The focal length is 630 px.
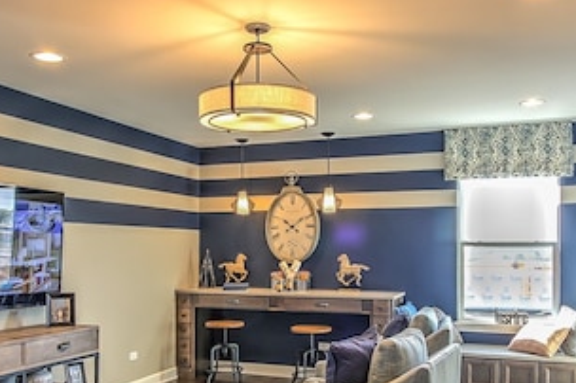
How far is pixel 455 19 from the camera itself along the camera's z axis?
3.35 m

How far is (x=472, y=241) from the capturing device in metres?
6.29

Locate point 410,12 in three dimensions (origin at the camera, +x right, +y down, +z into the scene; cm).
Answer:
(62, -90, 325)

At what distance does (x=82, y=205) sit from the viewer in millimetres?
5389

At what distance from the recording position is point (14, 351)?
3.96 meters

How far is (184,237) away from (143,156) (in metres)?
1.15

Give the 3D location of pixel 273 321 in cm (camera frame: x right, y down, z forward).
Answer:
(-15, 144, 680)

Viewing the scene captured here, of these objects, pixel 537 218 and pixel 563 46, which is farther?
pixel 537 218

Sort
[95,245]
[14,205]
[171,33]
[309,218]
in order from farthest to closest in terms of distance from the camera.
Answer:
[309,218], [95,245], [14,205], [171,33]

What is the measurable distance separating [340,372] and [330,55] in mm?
1940

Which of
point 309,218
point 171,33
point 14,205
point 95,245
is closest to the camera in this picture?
point 171,33

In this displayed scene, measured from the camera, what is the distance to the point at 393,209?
6.57 m

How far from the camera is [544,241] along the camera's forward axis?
6.07 metres

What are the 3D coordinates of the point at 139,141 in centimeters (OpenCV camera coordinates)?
(-148, -49, 628)

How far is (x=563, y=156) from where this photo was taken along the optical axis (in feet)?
19.4

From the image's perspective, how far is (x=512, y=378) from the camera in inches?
214

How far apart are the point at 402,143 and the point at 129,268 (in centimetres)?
305

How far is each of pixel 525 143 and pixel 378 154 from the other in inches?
57.8

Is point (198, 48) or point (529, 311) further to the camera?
point (529, 311)

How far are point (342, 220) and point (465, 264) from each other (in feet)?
4.47

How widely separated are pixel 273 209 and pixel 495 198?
2358 millimetres

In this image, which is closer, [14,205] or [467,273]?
[14,205]

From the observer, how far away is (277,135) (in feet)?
22.4
